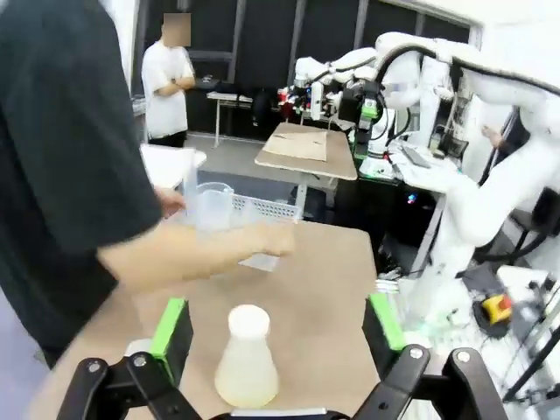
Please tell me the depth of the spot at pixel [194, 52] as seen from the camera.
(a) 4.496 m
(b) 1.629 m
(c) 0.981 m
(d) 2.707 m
(a) 4.496 m
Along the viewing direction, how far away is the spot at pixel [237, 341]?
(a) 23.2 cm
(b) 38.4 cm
(b) 38.4 cm
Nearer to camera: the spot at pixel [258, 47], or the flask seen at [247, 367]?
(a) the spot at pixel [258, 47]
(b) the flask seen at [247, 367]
(b) the flask seen at [247, 367]
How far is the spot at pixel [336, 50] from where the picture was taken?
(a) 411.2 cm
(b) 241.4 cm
(a) 411.2 cm
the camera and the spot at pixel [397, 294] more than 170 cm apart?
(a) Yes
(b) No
(b) No
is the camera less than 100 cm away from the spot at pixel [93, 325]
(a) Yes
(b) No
(a) Yes
